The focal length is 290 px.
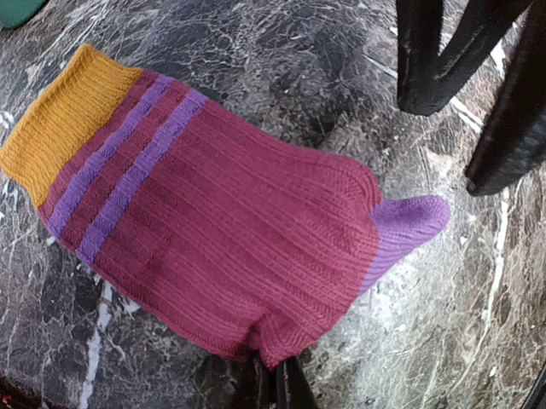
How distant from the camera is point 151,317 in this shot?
10.8 cm

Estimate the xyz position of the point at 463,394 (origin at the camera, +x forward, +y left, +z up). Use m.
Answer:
(0.096, -0.093, -0.089)

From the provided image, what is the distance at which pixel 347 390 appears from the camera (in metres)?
0.101

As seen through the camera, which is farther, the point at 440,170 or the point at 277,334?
the point at 440,170

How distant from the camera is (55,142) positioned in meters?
0.112

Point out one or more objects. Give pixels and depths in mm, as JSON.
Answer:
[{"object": "magenta sock", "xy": [222, 230], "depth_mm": 98}]

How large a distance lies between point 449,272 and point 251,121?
10.9 cm

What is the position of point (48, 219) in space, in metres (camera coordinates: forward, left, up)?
(0.107, 0.098, -0.006)

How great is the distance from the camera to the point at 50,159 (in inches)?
4.36

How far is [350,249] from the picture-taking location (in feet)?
0.261

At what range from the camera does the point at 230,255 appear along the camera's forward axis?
0.095 meters

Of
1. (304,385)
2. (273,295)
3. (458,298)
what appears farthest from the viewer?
(458,298)

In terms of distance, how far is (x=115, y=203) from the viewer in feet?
0.351

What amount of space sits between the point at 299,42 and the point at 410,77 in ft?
0.257

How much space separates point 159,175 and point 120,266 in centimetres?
3.9

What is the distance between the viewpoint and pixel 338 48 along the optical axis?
12.9 centimetres

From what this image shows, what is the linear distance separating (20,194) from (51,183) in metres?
0.037

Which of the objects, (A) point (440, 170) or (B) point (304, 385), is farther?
(A) point (440, 170)
